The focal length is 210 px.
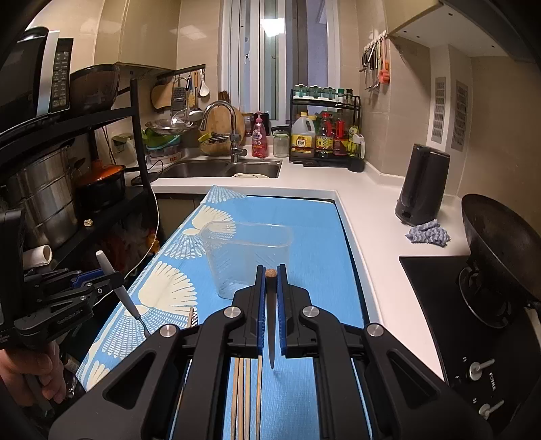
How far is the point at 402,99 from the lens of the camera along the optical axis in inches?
23.94

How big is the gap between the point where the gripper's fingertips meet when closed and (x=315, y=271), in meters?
0.35

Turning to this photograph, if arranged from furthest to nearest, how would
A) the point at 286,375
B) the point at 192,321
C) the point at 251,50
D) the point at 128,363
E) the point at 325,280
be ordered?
the point at 251,50 > the point at 325,280 > the point at 192,321 > the point at 286,375 > the point at 128,363

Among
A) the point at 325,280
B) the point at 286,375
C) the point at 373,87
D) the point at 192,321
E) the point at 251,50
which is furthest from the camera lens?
the point at 251,50

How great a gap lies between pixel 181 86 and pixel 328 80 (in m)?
0.96

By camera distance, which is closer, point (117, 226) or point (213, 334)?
point (213, 334)

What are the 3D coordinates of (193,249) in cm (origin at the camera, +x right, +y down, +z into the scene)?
(-20.3, 7.3, 51.8)

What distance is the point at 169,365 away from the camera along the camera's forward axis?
0.152 feet

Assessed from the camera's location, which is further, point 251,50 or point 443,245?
point 251,50

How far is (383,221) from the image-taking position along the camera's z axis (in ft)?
1.82

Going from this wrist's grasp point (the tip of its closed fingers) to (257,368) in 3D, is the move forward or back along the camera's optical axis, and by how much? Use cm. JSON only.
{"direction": "forward", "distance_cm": 13.4}

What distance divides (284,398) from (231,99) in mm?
1508

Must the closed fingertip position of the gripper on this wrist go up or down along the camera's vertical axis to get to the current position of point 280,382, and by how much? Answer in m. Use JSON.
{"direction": "down", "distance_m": 0.206}

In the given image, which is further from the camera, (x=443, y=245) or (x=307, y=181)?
(x=307, y=181)

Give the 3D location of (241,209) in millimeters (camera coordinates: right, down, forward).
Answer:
(-96, -43, 703)

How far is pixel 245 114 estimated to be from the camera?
117.0cm

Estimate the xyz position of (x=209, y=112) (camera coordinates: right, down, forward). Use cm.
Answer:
(-34.3, -61.6, 102.0)

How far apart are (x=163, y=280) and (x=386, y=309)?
1.503 ft

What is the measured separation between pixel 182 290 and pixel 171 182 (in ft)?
2.03

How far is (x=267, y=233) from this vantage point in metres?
0.35

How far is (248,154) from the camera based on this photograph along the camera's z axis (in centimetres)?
122.9

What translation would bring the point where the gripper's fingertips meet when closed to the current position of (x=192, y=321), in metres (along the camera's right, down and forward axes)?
(-0.147, 0.150, 0.207)

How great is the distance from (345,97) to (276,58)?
0.54m

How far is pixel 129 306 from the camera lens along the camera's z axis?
7.64 inches

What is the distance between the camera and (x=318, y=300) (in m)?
0.39

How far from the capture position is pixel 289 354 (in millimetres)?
60

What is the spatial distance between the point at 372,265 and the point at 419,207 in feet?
0.89
